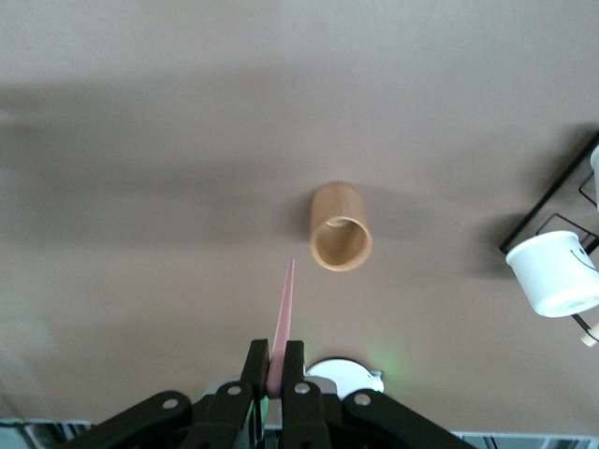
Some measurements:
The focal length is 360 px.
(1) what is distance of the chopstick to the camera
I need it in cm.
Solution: 19.1 cm
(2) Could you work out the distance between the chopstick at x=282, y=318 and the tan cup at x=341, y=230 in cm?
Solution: 37.2 cm
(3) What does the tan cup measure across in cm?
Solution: 7.7 cm
